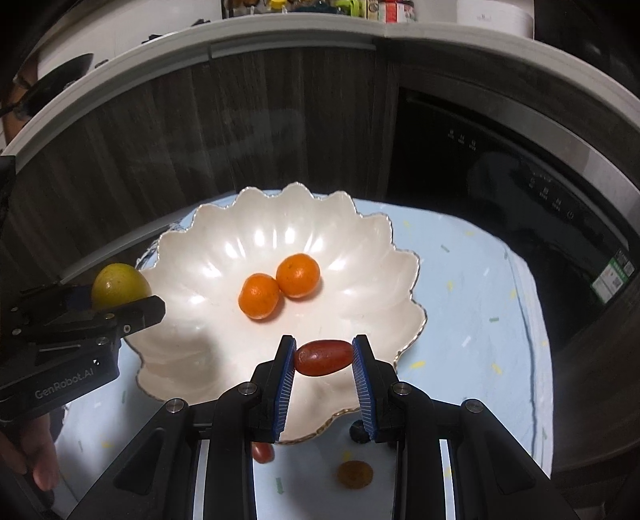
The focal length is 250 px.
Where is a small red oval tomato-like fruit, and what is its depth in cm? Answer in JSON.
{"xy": [323, 356], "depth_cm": 11.1}
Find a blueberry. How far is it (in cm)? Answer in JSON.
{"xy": [359, 434], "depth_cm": 17.1}
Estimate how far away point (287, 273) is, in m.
0.245
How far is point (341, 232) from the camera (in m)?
0.283
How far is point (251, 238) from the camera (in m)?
0.302
